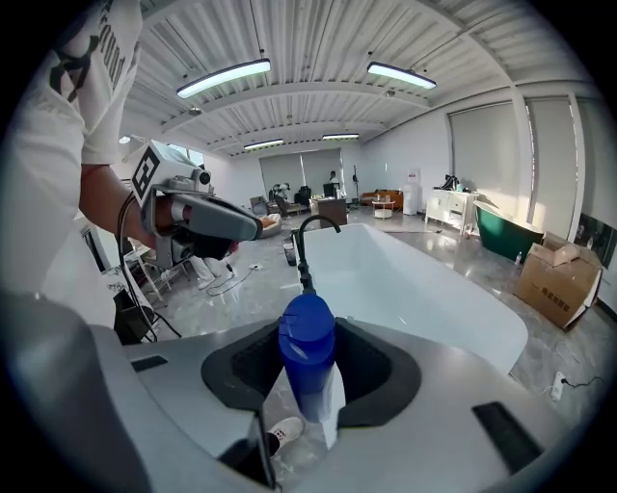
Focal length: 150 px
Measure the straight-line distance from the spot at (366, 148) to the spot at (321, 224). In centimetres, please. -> Roughly 530.8 cm in a straight line.
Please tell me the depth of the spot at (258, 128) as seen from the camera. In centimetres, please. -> Looks like 326.7 cm.
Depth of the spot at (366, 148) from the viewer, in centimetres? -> The depth is 536.4 cm.
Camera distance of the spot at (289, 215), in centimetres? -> 586.6 cm.
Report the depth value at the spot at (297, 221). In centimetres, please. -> 449.1 cm, roughly.
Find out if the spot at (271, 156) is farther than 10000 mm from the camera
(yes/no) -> No.
